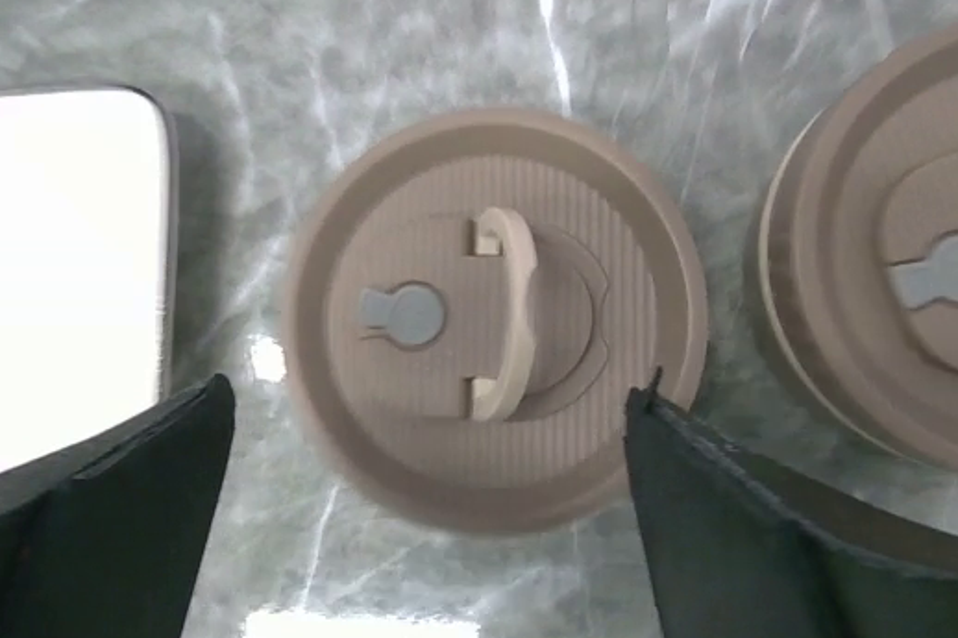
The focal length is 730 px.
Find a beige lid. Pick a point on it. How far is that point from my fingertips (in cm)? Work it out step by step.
Where the fingertips would meet: at (427, 401), depth: about 14.9 cm
Beige lid: at (905, 228), depth: about 17.4 cm
Forward = object depth - fingertip depth = 17.4 - 14.9 = 2.5 cm
Right of the fingertips: about 11.5 cm
Down from the fingertips: about -3.9 cm
Distance = sqrt(forward^2 + right^2 + down^2) = sqrt(2.5^2 + 11.5^2 + (-3.9)^2) = 12.4 cm
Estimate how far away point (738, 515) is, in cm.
8.9
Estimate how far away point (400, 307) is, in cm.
19.6
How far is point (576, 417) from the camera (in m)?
0.19
